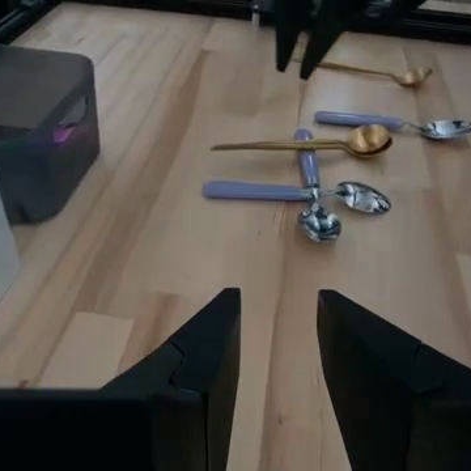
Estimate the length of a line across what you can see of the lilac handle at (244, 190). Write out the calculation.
Physical size ≈ 9.2 cm
Edge pixels: (203, 189), (309, 192)
Size in pixels = √((309 - 203)² + (192 - 189)²) = 106 px
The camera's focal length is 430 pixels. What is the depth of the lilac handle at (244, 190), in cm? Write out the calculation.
Distance = focal length × physical size / size in pixels = 430 × 9.2 / 106 = 37.3 cm
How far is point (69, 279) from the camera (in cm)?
30.1
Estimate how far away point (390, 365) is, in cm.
6.7
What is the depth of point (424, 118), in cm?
48.5
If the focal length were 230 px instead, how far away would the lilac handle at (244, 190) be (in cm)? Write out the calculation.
Distance = focal length × physical size / size in pixels = 230 × 9.2 / 106 = 20.0 cm
